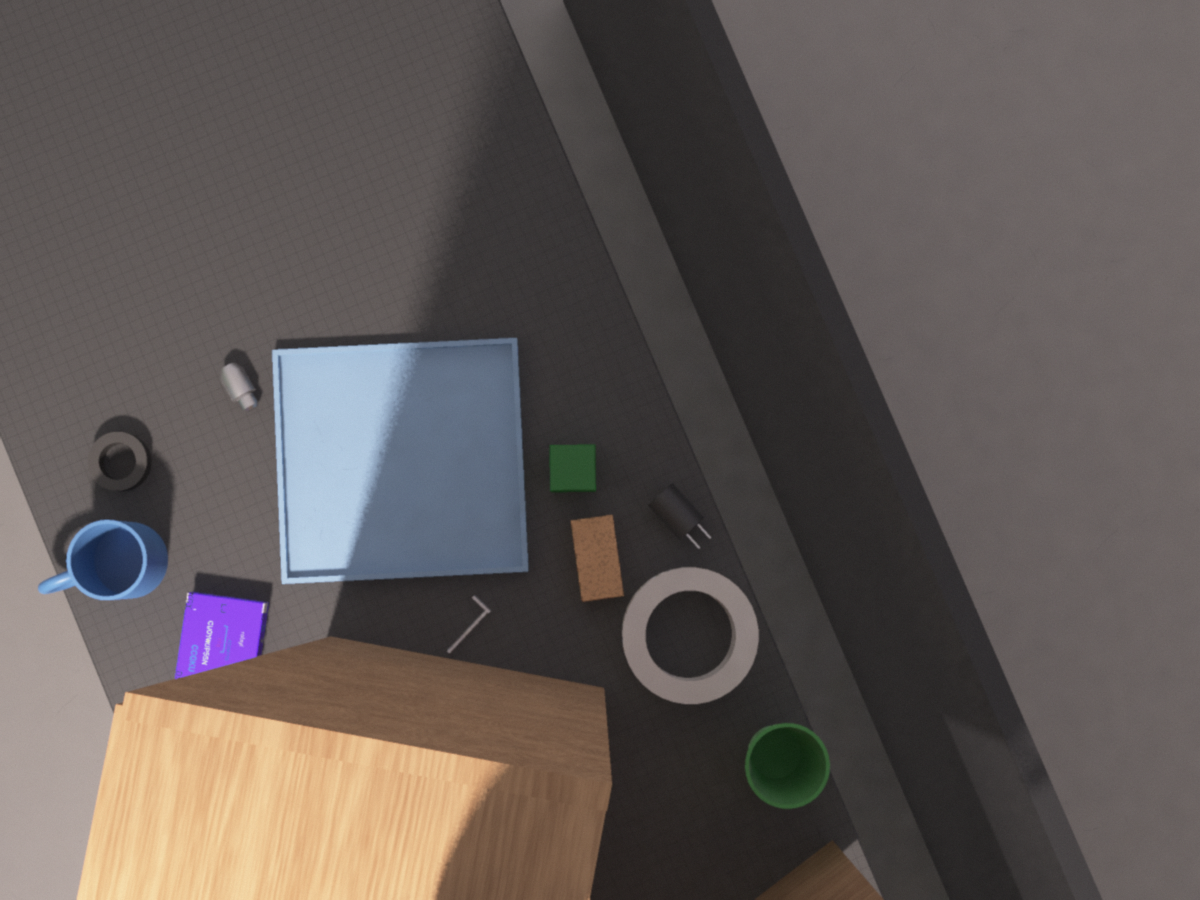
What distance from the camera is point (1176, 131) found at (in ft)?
8.502

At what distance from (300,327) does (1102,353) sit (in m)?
1.241

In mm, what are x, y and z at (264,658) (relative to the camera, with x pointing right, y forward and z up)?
(-225, 1336, -140)

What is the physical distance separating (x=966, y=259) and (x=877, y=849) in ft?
2.514

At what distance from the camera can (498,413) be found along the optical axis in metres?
1.723

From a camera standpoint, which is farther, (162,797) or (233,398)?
(233,398)

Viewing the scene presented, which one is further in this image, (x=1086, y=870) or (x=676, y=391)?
(x=676, y=391)

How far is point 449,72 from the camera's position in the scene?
1743 millimetres

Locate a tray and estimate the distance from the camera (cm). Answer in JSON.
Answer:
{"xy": [400, 460], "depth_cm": 172.1}

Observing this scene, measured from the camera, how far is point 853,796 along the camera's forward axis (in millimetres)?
2541

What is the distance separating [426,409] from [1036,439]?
1105mm

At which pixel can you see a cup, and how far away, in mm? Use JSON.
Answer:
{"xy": [787, 765], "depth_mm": 1706}

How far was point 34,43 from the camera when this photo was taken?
1744 mm

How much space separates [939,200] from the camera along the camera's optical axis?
2.585m

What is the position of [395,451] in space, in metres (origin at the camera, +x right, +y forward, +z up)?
(-0.177, 1.721, -0.001)

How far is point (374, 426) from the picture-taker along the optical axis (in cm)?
172.2

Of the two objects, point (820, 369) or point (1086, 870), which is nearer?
point (1086, 870)

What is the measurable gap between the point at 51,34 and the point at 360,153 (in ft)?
0.954

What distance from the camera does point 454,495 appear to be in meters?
1.719
